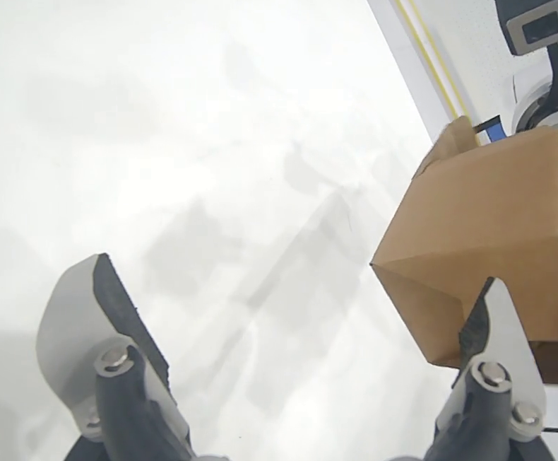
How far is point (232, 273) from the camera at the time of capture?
0.852 feet

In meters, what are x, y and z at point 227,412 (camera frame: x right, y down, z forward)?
(-0.036, 0.124, 0.223)

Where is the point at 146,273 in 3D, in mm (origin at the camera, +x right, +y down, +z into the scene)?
(-83, 28, 219)

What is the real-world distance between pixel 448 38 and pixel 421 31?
22.3 centimetres

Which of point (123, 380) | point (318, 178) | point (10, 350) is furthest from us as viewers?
point (318, 178)

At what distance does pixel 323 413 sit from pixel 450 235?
0.689ft

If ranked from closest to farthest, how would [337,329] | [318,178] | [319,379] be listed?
[319,379] → [337,329] → [318,178]

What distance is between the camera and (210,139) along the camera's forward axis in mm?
285

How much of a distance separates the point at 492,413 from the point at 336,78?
0.445 m

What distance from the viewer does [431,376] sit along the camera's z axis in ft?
1.329

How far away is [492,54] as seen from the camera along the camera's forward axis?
2407mm

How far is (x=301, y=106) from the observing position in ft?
1.239

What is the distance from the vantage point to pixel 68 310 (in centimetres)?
8.3

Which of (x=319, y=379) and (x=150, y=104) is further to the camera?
(x=319, y=379)

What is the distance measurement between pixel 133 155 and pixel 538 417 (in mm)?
250

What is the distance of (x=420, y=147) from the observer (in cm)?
56.7

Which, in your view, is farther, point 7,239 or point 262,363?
point 262,363

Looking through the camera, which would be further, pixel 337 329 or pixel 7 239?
pixel 337 329

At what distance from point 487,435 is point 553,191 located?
106 millimetres

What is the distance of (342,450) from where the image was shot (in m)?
0.276

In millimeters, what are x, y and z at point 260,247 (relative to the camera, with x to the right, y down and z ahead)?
(-15, 15, 285)

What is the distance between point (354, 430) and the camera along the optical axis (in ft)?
0.958

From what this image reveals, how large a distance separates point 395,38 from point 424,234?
8.755ft
